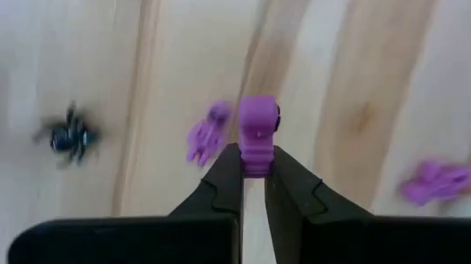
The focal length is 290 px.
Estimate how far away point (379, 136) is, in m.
0.153
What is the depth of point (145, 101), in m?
0.148
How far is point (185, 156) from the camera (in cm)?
15.3
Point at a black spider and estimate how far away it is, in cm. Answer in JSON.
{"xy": [74, 136], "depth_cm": 14.8}
